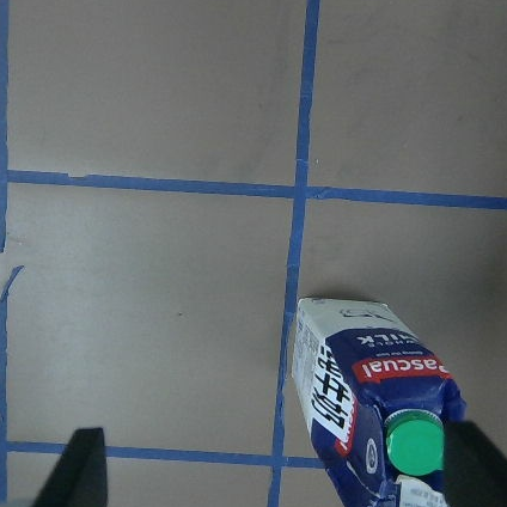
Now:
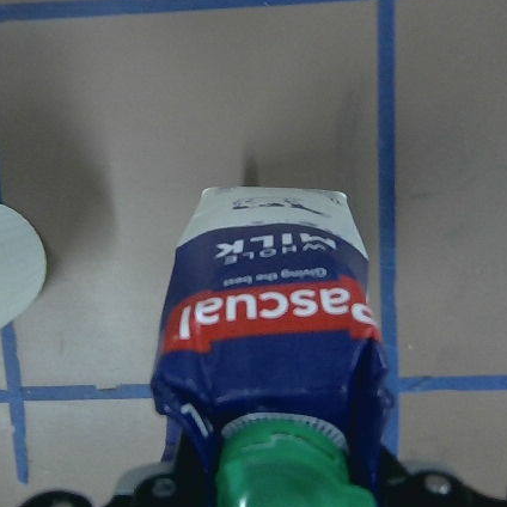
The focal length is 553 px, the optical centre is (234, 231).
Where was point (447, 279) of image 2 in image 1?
[350, 109]
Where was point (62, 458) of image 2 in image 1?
[36, 230]
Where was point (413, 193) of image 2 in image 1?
[330, 38]
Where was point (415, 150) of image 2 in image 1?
[335, 4]
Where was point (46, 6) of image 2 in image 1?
out of view
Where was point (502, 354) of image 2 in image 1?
[386, 174]
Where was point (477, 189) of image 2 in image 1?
[378, 41]
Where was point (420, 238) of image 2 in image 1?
[332, 75]
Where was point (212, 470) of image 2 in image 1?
on the gripper
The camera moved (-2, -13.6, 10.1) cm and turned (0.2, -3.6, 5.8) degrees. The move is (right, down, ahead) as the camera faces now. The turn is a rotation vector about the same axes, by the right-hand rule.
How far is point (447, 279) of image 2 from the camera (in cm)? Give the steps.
Same point in image 1: (350, 109)
Lens distortion: small
With the camera's turn undone = (350, 109) rotated by (-0.2, 3.6, -5.8) degrees = (374, 96)
Parallax in y = 96 - 279 = -183 px
Pixels from centre = 96 - 231 = -135 px
Depth = (focal length · move down - pixels from centre · move ahead) / parallax = (553 · (-13.6) - (-135) · 10.1) / (-183) = (-7520.8 - (-1363.5)) / (-183) = -6157.3 / (-183) = 33.6 cm
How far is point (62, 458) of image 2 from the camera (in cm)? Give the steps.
Same point in image 1: (36, 230)
Lens distortion: small
With the camera's turn undone = (36, 230) rotated by (-0.2, 3.6, -5.8) degrees = (75, 250)
Parallax in y = 250 - 458 = -208 px
Pixels from centre = 250 - 231 = 19 px
Depth = (focal length · move down - pixels from centre · move ahead) / parallax = (553 · (-13.6) - 19 · 10.1) / (-208) = (-7520.8 - 191.9) / (-208) = -7712.7 / (-208) = 37.1 cm
